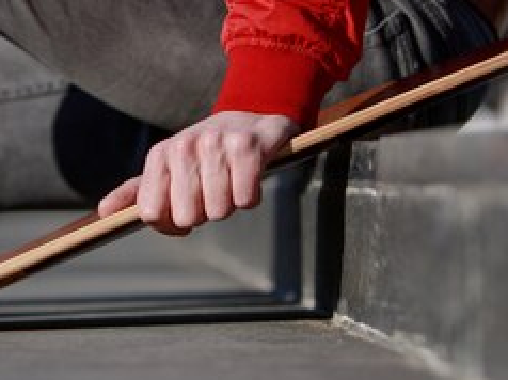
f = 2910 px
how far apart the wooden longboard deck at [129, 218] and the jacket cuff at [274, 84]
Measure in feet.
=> roughly 0.5 feet
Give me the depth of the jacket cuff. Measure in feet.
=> That's 6.8 feet.
